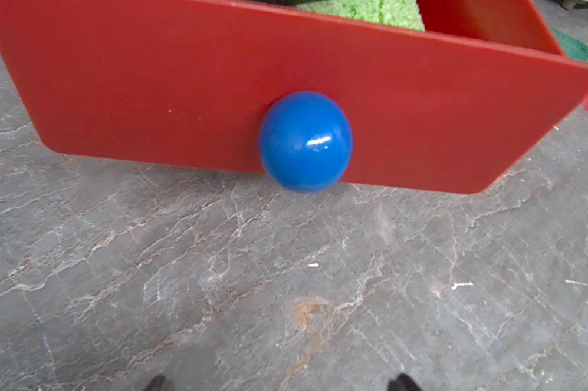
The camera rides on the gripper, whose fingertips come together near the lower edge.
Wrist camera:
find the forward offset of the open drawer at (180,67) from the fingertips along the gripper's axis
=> 5.6 centimeters
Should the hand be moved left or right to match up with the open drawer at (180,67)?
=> left
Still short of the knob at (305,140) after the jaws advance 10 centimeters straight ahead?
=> no
